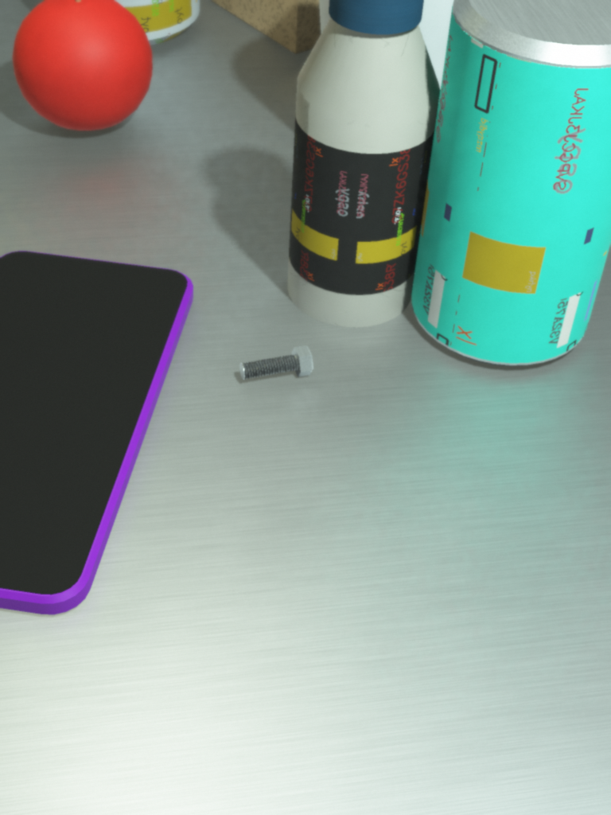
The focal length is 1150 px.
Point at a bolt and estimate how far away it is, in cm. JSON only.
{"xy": [280, 364], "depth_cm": 39.8}
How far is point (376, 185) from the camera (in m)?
0.383
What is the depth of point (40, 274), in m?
0.425
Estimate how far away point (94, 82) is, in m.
0.482
